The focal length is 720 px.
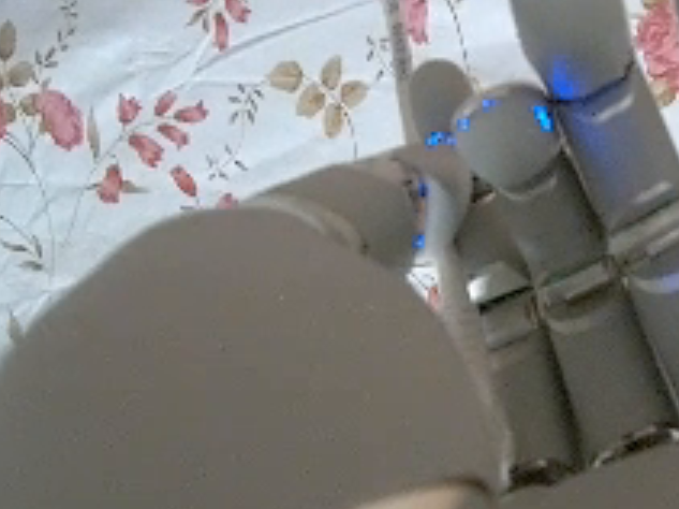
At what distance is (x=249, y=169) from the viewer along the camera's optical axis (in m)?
0.552

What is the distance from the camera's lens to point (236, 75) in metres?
0.552

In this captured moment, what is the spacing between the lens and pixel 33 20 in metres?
0.608

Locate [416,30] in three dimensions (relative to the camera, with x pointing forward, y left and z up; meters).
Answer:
(0.500, -0.057, 0.142)

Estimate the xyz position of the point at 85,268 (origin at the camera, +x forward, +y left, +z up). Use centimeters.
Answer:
(60.6, 17.4, -1.0)

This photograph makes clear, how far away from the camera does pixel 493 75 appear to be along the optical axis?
483 mm

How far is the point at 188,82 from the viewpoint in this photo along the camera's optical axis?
56.6 cm

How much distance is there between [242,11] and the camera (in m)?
0.548

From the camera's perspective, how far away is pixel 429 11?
1.628 ft

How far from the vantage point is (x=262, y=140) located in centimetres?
54.7

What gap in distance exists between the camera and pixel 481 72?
48.6 centimetres

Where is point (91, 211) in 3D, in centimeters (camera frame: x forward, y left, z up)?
(60.2, 16.8, 2.9)
